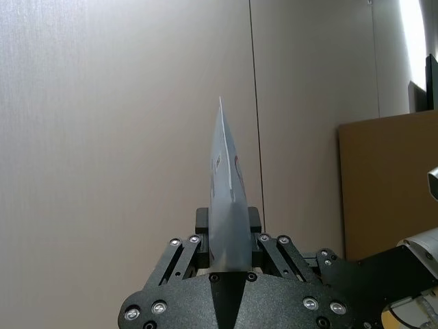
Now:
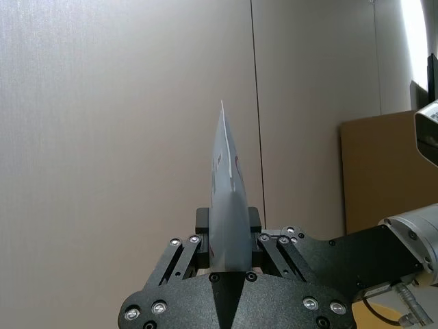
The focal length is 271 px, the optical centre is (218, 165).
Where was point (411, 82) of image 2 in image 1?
[410, 83]
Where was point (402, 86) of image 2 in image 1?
[400, 87]
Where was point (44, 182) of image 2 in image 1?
[50, 188]
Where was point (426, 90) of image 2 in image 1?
[425, 91]
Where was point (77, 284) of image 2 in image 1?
[81, 287]
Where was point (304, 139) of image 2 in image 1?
[302, 141]
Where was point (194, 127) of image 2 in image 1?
[194, 131]
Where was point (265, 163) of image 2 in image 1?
[264, 166]
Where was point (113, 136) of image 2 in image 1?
[115, 142]
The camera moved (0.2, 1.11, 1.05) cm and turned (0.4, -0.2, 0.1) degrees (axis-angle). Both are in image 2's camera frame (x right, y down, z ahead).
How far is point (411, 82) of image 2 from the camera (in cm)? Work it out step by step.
In image 1: (410, 83)
Lens distortion: small
Corrected for the turn = (410, 83) rotated by (-0.4, 0.2, -0.1) degrees = (411, 85)
Disparity in y = 85 - 82 = 3 px, too small to triangulate
Depth by eye ≈ 171.7 cm
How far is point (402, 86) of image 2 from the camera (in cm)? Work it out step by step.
In image 1: (400, 87)
Lens distortion: small
Corrected for the turn = (400, 87) rotated by (-0.4, 0.2, -0.1) degrees = (401, 89)
Disparity in y = 89 - 86 = 3 px, too small to triangulate
Depth by eye ≈ 156.1 cm
